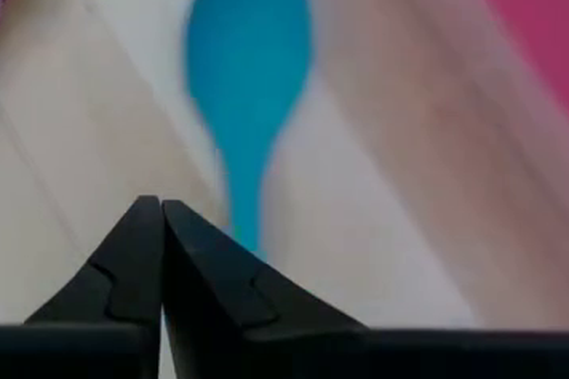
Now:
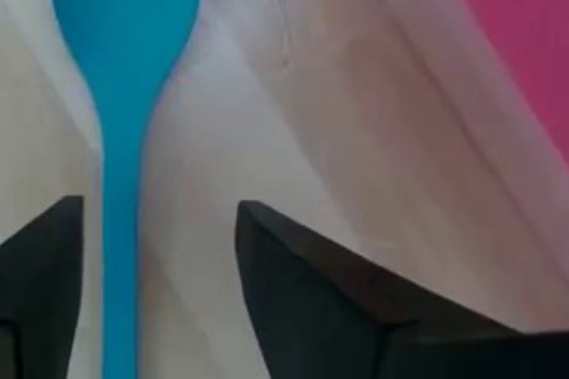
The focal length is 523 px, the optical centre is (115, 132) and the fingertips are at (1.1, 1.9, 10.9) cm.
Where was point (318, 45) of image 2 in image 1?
[408, 107]
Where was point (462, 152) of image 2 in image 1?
[536, 197]
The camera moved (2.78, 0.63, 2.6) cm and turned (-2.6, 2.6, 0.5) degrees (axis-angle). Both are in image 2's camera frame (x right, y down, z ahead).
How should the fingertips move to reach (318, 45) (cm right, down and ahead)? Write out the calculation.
Match in image 1: (408, 107)
Lens distortion: small
With the camera's turn undone = (408, 107) rotated by (2.6, -2.6, -0.5) degrees = (378, 82)
Shift in x = 378 - 318 = 60 px
Pixels from centre = 378 - 115 = 263 px
Depth = (focal length * move right - pixels from centre * move ahead) / shift = (523 * 2.78 - 263 * 2.6) / 60 = (1453.94 - 683.8) / 60 = 770.14 / 60 = 12.8 cm
Right of the camera = (x - centre x) * depth / focal length = (318 - 115) * 12.8 / 523 = 5.0 cm
Down from the camera = (y - centre y) * depth / focal length = (45 - 132) * 12.8 / 523 = -2.1 cm
Offset = (right, down, depth) - fingertips = (5.0, -2.1, 12.8) - (1.1, 1.9, 10.9) = (3.9, -4.0, 1.9) cm
If I closed now, would that point be between the fingertips? no
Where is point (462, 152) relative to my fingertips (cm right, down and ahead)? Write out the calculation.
Match in image 1: (536, 197)
Lens distortion: small
With the camera's turn undone = (536, 197) rotated by (2.6, -2.6, -0.5) degrees = (497, 168)
Shift in x = 497 - 462 = 35 px
Pixels from centre = 497 - 115 = 382 px
Depth = (focal length * move right - pixels from centre * move ahead) / shift = (523 * 2.78 - 382 * 2.6) / 35 = (1453.94 - 993.2) / 35 = 460.74 / 35 = 13.2 cm
Right of the camera = (x - centre x) * depth / focal length = (462 - 115) * 13.2 / 523 = 8.8 cm
Down from the camera = (y - centre y) * depth / focal length = (152 - 132) * 13.2 / 523 = 0.5 cm
Offset = (right, down, depth) - fingertips = (8.8, 0.5, 13.2) - (1.1, 1.9, 10.9) = (7.7, -1.4, 2.3) cm
If I closed now, would that point be between the fingertips? no
